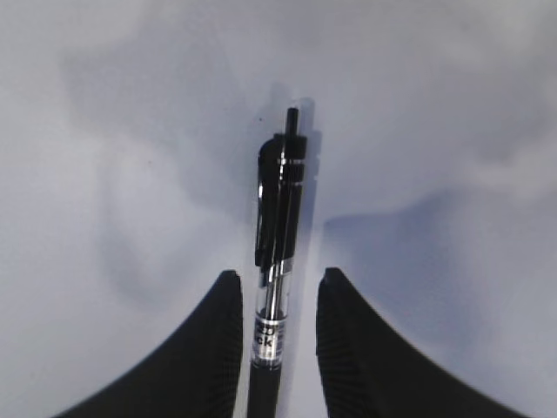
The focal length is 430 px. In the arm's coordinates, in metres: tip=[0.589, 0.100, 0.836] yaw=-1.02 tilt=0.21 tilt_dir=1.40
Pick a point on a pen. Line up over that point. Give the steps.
Pen: at (278, 260)
Spot straight below the gripper: (285, 246)
Offset right in the image: about -0.003 m
Offset up in the image: about -0.005 m
Image right, in the arm's axes = (cos(yaw), sin(yaw)) = (cos(-1.02), sin(-1.02)) = (0.523, -0.852)
Image up, in the arm's axes = (-sin(yaw), cos(yaw)) = (0.852, 0.523)
Move = offset right * image right + offset up * image up = -0.003 * (0.523, -0.852) + (-0.005) * (0.852, 0.523) = (-0.006, 0.000) m
New position = tip + move = (0.589, 0.100) + (-0.006, 0.000) = (0.583, 0.100) m
Distance to move = sqrt((-0.006)^2 + 0.000^2) = 0.006 m
Lined up already (within 0.02 m)? 0.006 < 0.02, so yes
